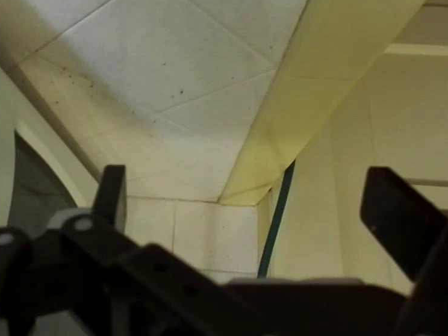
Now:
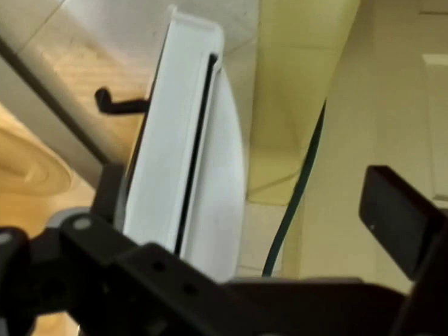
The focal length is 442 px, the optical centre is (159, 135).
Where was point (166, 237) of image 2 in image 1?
hidden
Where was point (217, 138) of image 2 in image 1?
moved
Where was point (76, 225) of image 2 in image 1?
on the gripper
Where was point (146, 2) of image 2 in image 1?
[164, 35]
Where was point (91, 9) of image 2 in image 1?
[96, 41]
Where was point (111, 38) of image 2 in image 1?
[112, 68]
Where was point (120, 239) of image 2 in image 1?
on the gripper
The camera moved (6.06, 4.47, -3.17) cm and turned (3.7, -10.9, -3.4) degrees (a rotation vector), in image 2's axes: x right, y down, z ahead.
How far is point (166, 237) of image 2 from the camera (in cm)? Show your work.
In image 1: hidden, so can't triangulate
Estimated depth ≈ 19.6 cm
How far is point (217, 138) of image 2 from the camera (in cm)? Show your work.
In image 1: it moved, so can't triangulate
Estimated depth ≈ 22.7 cm
